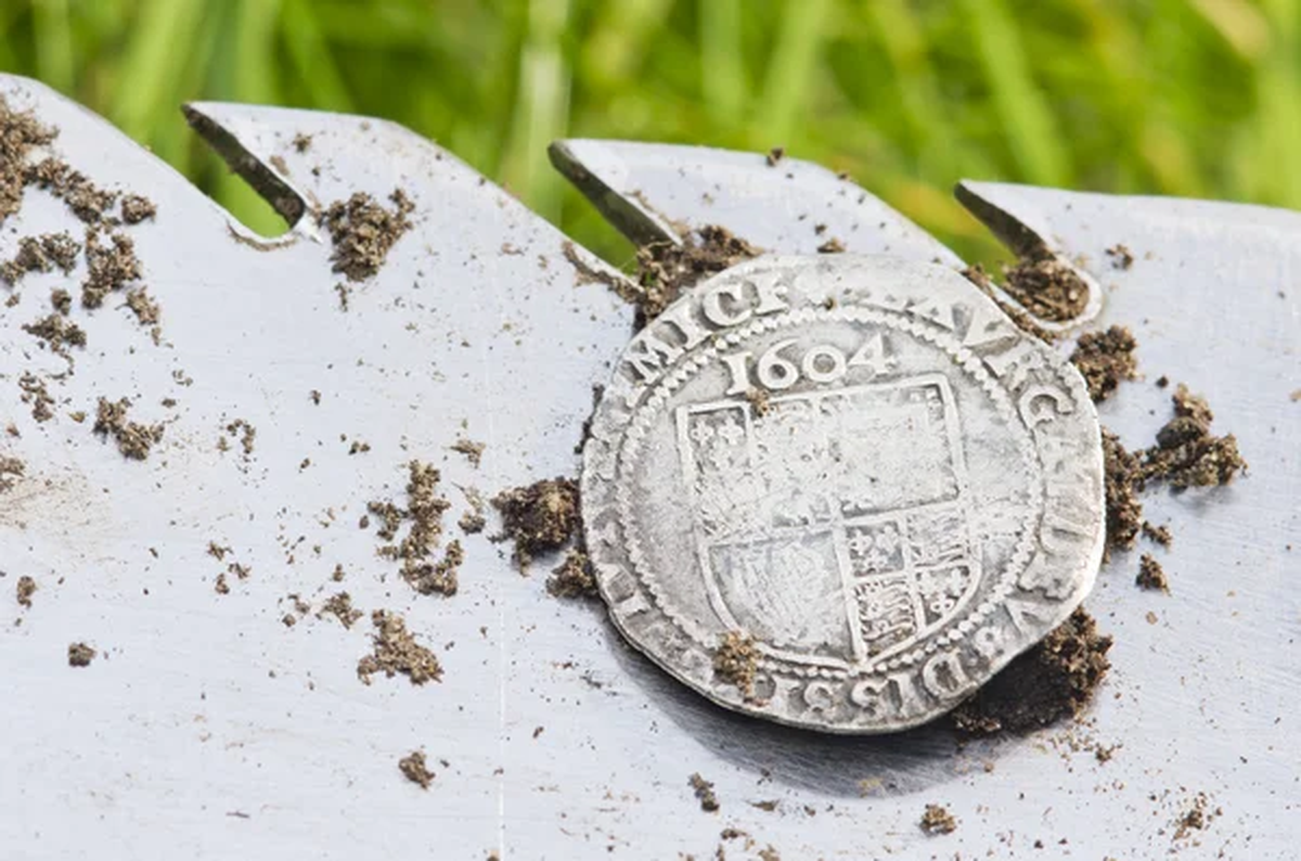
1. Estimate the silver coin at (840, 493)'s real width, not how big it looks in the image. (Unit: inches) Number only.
1.0
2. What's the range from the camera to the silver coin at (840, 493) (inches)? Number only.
4.2
